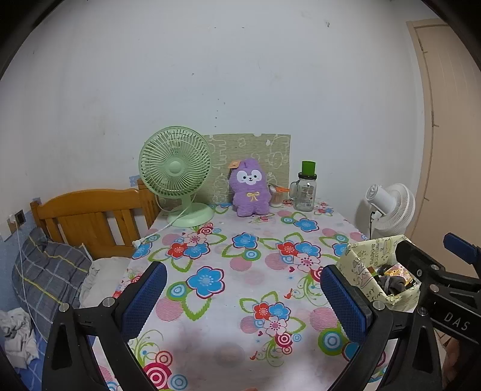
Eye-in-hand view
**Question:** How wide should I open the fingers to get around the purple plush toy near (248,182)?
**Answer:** roughly 4.9 inches

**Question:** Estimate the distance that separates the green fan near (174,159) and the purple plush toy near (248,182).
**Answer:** Looks like 11.0 inches.

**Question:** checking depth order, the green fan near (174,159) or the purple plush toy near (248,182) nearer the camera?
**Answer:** The green fan is nearer.

